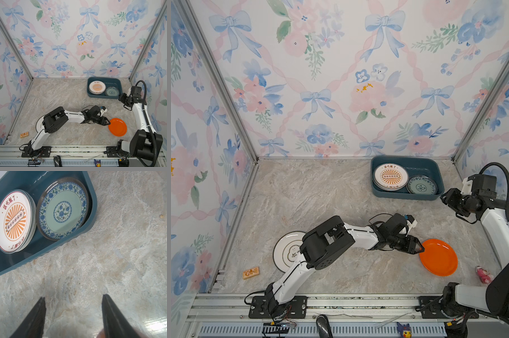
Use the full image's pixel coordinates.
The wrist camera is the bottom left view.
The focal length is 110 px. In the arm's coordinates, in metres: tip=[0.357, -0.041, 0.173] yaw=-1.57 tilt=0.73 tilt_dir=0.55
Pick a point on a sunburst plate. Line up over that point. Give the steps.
Sunburst plate: pixel (14, 222)
Going straight down, the gripper lands at: (102, 277)
Gap right in the picture ≈ -0.254 m
Gap up in the picture ≈ 0.143 m
Picture right, in the arm's axes = (cos(yaw), sin(yaw)) = (cos(-1.57), sin(-1.57)) = (0.001, -1.000)
Picture up, in the arm's axes = (-sin(yaw), cos(yaw)) = (1.000, 0.001)
Move = gap right × picture right + gap up × picture up = -0.254 × (0.001, -1.000) + 0.143 × (1.000, 0.001) = (0.143, 0.254) m
New position = tip + move = (0.357, -0.041) + (0.143, 0.254) = (0.500, 0.213) m
Length of the move = √(0.143² + 0.254²) = 0.291 m
Lined up to begin with (within 0.02 m)? 0.291 ≥ 0.02, so no
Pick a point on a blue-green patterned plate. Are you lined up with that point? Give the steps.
Blue-green patterned plate: pixel (63, 209)
Going straight down, the gripper lands at: (102, 277)
Gap right in the picture ≈ -0.089 m
Gap up in the picture ≈ 0.157 m
Picture right, in the arm's axes = (cos(yaw), sin(yaw)) = (cos(-1.57), sin(-1.57)) = (0.001, -1.000)
Picture up, in the arm's axes = (-sin(yaw), cos(yaw)) = (1.000, 0.001)
Move = gap right × picture right + gap up × picture up = -0.089 × (0.001, -1.000) + 0.157 × (1.000, 0.001) = (0.157, 0.089) m
New position = tip + move = (0.357, -0.041) + (0.157, 0.089) = (0.514, 0.048) m
Length of the move = √(0.157² + 0.089²) = 0.180 m
Lined up (within 0.02 m)? 0.180 ≥ 0.02, so no
